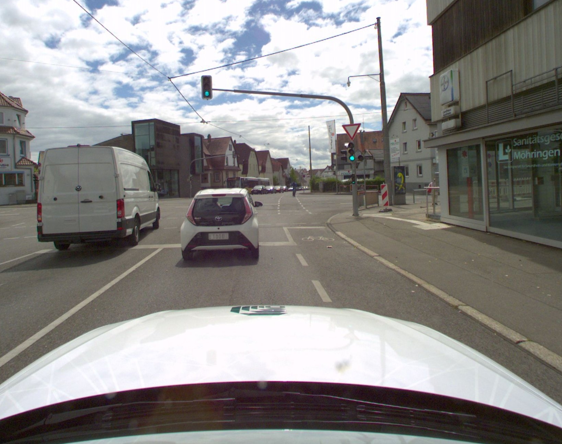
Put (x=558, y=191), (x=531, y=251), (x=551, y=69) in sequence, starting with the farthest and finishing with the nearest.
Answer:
1. (x=558, y=191)
2. (x=531, y=251)
3. (x=551, y=69)

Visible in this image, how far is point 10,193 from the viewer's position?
106 feet

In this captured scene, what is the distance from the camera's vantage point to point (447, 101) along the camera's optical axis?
9200mm

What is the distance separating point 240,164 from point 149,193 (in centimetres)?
6347

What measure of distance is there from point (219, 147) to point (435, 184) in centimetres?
5369

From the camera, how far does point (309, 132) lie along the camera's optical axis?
5553 cm

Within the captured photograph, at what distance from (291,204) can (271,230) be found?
44.7 ft

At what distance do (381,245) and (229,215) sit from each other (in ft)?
12.3

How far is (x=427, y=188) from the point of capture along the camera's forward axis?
11.5 meters

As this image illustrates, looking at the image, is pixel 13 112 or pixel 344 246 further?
pixel 13 112

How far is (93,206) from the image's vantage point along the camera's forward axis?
23.5 ft

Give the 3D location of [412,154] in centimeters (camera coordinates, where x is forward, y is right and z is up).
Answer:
(4400, 1678, 872)

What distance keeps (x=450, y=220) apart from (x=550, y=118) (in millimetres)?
4483

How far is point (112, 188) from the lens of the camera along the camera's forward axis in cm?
725

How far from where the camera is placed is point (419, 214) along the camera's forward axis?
13350 millimetres

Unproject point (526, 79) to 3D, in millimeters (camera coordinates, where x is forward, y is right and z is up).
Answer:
(6637, 4749, 2776)

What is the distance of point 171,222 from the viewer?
14.0 m

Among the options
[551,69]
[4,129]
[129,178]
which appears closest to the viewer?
[551,69]

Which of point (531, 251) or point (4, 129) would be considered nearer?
point (531, 251)

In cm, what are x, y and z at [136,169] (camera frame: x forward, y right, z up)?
(915, -417, 149)

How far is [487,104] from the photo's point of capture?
26.7ft

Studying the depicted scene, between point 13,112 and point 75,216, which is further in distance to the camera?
point 13,112

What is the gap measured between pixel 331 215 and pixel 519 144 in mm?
9313
